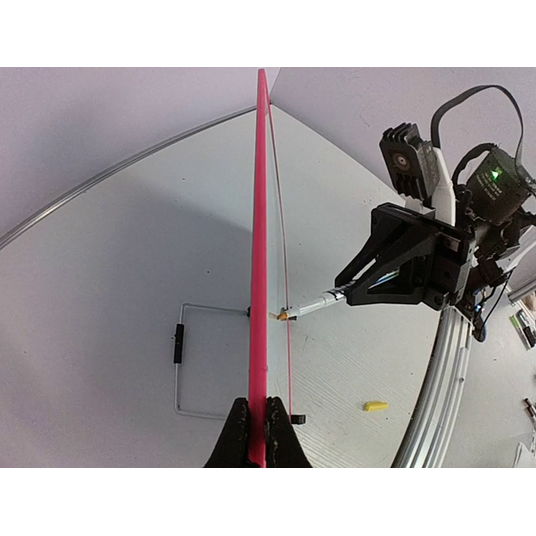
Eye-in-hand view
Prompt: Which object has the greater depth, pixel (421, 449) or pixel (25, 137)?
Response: From the camera's viewpoint, the farther of pixel (421, 449) and pixel (25, 137) is pixel (421, 449).

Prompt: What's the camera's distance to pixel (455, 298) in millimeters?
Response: As far as I can tell, pixel (455, 298) is 203 millimetres from the camera.

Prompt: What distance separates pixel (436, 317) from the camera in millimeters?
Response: Pixel (436, 317) has a depth from the camera of 550 millimetres.

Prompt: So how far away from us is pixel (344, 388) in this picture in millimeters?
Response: Along the camera's viewing axis, pixel (344, 388) is 402 millimetres out.

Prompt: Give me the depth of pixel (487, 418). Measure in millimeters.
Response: From the viewpoint of this photo, pixel (487, 418) is 439 millimetres away.

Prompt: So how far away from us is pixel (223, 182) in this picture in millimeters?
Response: The distance from the camera to pixel (223, 182) comes out to 553 millimetres.

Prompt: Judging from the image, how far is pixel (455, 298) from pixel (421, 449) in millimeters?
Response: The distance separating pixel (455, 298) and pixel (421, 449) is roughly 354 millimetres.

